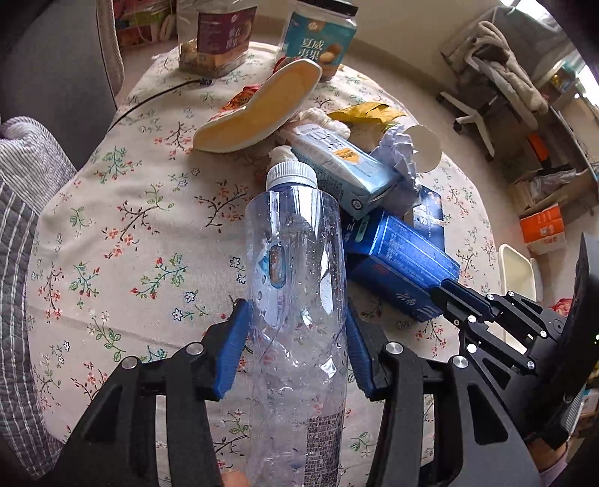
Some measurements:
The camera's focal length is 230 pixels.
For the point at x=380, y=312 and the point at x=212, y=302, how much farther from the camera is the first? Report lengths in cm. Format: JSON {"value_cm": 3.3}
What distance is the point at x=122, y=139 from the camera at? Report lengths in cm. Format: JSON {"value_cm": 19.0}
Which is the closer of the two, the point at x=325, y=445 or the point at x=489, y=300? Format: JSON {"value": "point at x=325, y=445"}
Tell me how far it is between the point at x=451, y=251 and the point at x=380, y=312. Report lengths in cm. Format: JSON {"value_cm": 14.9}
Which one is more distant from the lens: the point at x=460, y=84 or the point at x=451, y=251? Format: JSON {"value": "point at x=460, y=84"}
